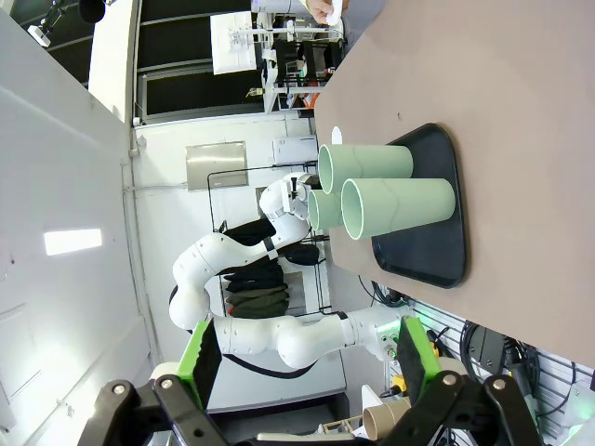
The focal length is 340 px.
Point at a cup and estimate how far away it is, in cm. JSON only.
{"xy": [378, 206], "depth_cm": 43.4}
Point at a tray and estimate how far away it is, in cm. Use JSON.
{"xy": [429, 253], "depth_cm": 56.9}
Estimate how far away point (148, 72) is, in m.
3.824
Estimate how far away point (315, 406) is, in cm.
499.8
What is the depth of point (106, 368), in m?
2.442
